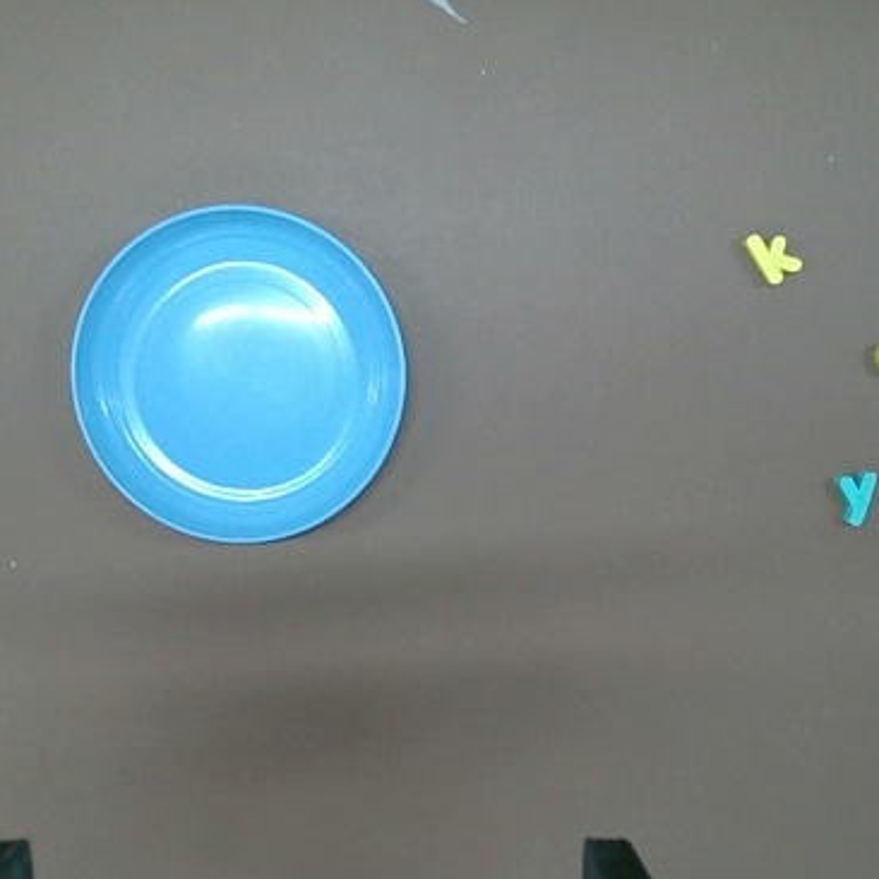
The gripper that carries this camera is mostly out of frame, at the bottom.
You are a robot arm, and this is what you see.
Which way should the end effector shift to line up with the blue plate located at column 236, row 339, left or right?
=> Left.
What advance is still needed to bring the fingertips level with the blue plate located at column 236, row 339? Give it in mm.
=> 414 millimeters.
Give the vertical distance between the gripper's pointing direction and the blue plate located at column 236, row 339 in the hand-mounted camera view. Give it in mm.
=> Up by 128 millimeters.
